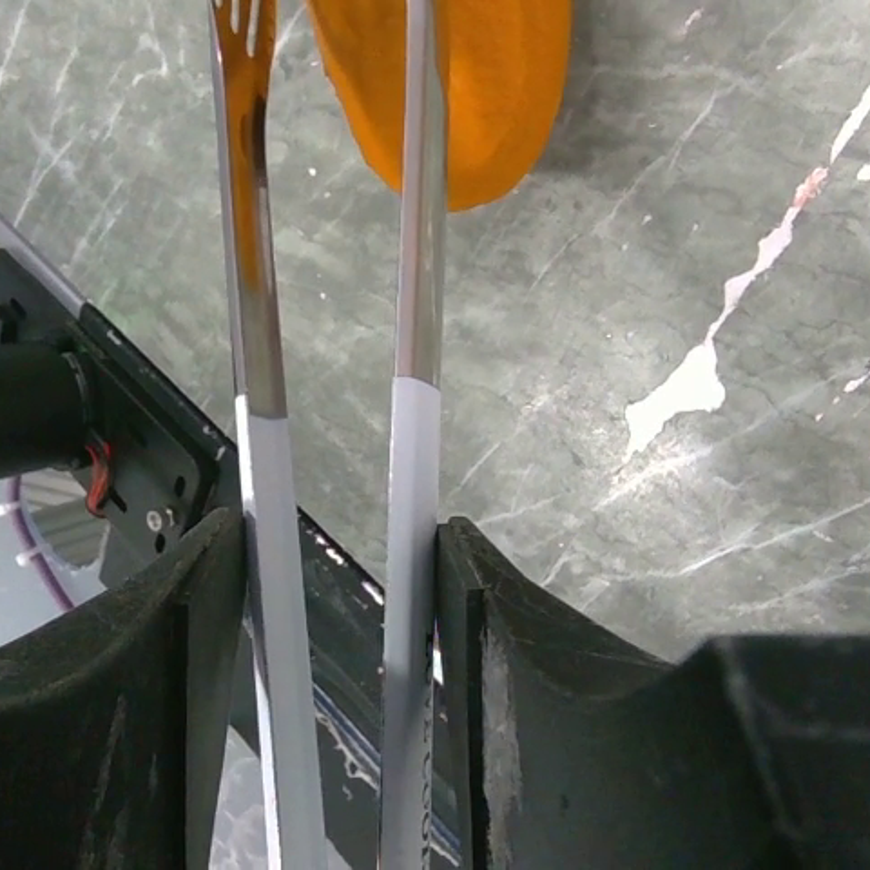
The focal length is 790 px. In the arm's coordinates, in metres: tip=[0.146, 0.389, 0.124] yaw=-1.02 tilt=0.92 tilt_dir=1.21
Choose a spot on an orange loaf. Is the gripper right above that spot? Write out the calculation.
Orange loaf: at (512, 77)
Going straight down, the gripper lands at: (597, 438)
Offset right in the image ≈ -0.009 m
Offset up in the image ≈ 0.096 m
Image right, in the arm's axes = (cos(yaw), sin(yaw)) = (cos(-1.02), sin(-1.02)) = (0.523, -0.852)
Image up, in the arm's axes = (-sin(yaw), cos(yaw)) = (0.852, 0.523)
Move = offset right × image right + offset up × image up = -0.009 × (0.523, -0.852) + 0.096 × (0.852, 0.523) = (0.077, 0.058) m
New position = tip + move = (0.146, 0.389) + (0.077, 0.058) = (0.223, 0.447) m
Length of the move = √(0.077² + 0.058²) = 0.096 m
Lined up (within 0.02 m)? 0.096 ≥ 0.02, so no
